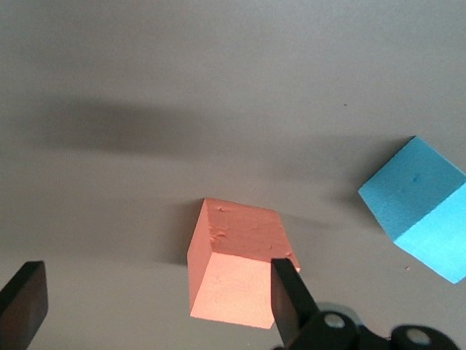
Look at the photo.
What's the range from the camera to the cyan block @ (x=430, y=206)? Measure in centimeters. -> 23.3
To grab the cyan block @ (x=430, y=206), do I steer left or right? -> right
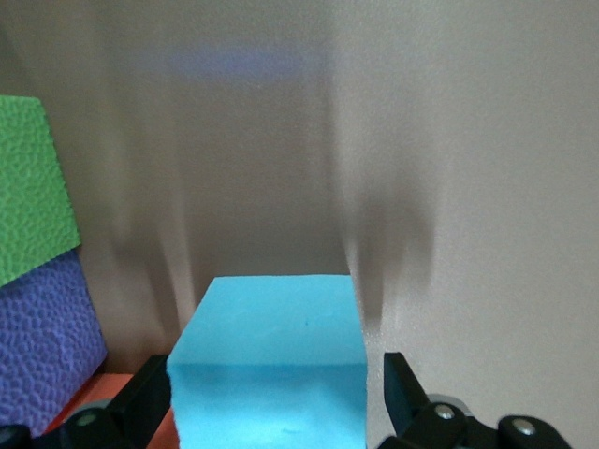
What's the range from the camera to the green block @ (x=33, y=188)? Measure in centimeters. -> 13.5
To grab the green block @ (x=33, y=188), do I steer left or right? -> left
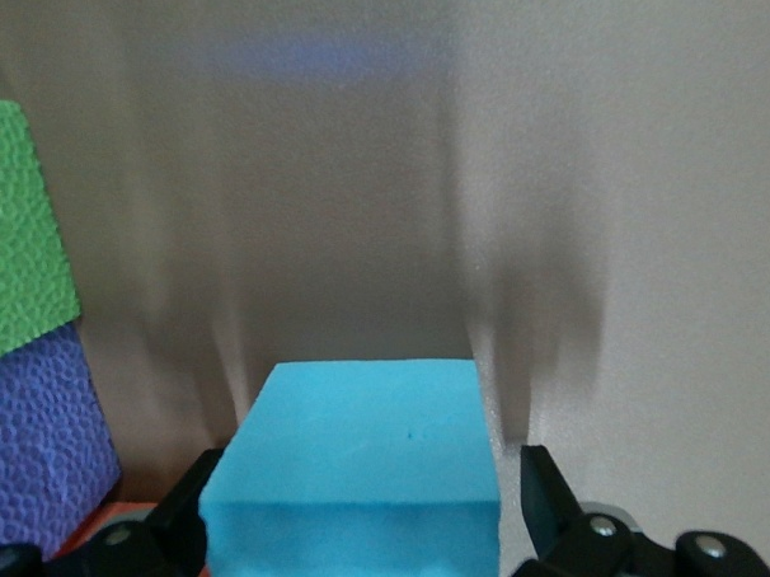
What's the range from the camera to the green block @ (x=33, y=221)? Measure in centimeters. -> 13.3
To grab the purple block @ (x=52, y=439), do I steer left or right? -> left
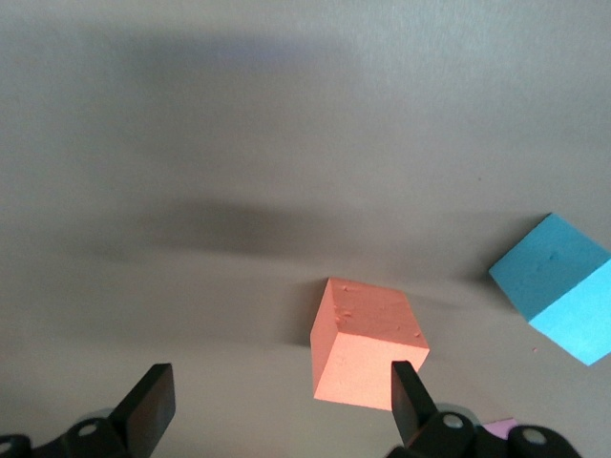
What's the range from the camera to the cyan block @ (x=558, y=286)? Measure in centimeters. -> 21.9
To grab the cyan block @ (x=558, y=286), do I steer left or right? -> right
